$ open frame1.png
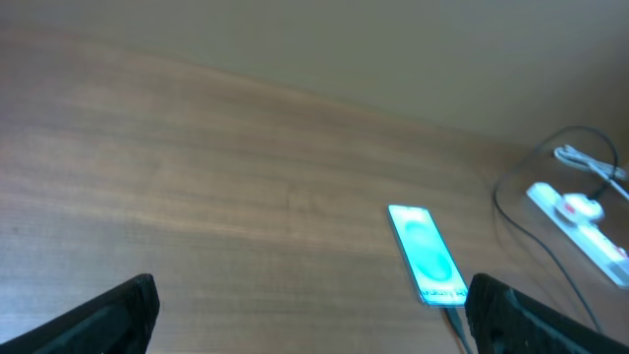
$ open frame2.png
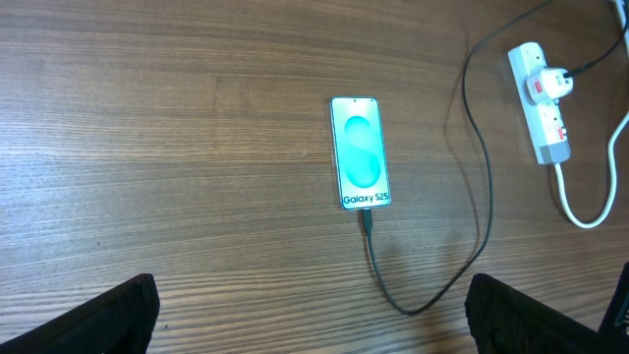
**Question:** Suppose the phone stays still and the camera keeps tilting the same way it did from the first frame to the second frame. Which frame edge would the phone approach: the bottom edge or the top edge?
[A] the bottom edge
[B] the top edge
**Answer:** B

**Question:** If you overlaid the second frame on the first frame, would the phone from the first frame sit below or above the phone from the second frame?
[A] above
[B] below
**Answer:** B

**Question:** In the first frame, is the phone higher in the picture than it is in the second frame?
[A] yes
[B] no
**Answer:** B

